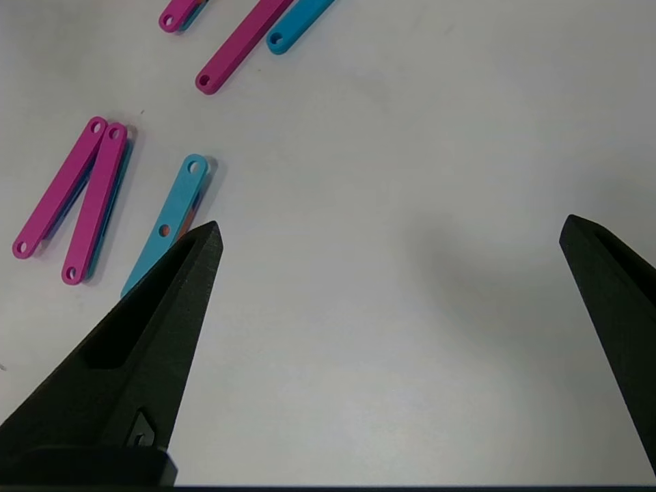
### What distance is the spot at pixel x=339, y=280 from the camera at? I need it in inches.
11.2 in

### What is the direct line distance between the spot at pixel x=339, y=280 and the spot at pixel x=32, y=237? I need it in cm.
25.5 cm

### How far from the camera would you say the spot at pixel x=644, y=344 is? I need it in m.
0.084 m

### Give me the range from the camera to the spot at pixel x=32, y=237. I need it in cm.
36.5 cm

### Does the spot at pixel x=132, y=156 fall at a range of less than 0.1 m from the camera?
No

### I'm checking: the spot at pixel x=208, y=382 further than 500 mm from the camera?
No

